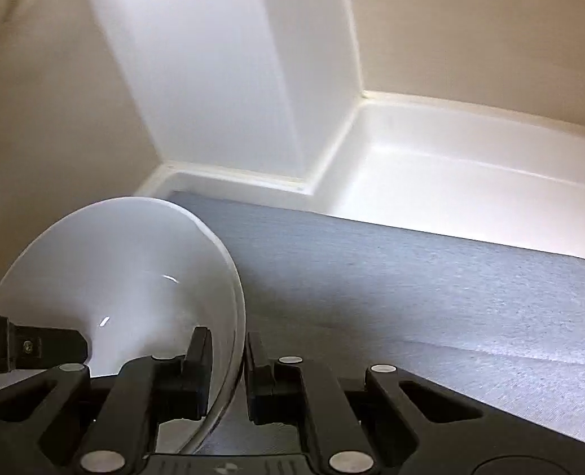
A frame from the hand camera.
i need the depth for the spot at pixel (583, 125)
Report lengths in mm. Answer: ~322 mm
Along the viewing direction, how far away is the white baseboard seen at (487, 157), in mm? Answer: ~384 mm
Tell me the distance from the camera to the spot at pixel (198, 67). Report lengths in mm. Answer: ~289 mm
